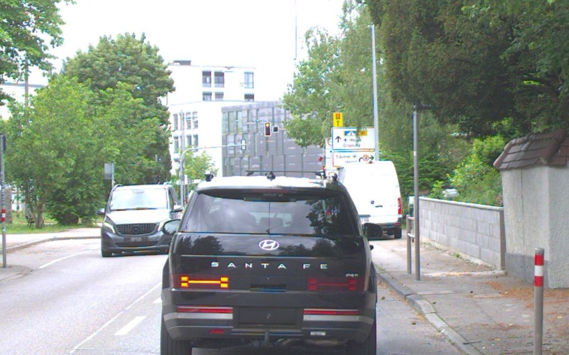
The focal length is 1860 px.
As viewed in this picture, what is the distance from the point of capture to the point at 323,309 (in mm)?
15166

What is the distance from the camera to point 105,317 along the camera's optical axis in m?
23.0

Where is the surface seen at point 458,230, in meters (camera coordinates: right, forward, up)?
(4.32, 46.29, -1.31)

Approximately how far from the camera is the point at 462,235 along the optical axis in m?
44.9

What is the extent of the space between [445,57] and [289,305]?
36.6 feet

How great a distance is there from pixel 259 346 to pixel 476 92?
1103cm

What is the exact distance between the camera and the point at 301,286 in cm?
1522

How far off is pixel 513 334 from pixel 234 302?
5.67 m

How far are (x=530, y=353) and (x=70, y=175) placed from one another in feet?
208

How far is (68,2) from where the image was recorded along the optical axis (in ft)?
196

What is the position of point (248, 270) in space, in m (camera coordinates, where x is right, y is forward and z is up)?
(-0.29, 15.13, -0.75)

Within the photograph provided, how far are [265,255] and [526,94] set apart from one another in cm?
1404

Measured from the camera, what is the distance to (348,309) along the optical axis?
15.2 m

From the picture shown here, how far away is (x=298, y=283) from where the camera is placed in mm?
15178

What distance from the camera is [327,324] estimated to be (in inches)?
597

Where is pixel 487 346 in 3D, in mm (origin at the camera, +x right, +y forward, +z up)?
(2071, 18990, -1723)

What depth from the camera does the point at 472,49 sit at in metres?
25.6
